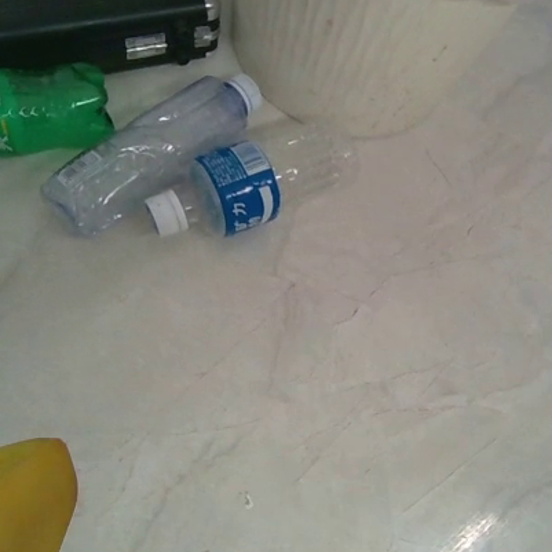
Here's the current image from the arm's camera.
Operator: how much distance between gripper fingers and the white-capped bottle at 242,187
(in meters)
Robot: 0.308 meters
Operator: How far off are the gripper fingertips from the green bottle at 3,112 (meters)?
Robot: 0.376 meters
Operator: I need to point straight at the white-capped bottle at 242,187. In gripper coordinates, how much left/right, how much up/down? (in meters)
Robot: 0.067 meters left, 0.047 meters down
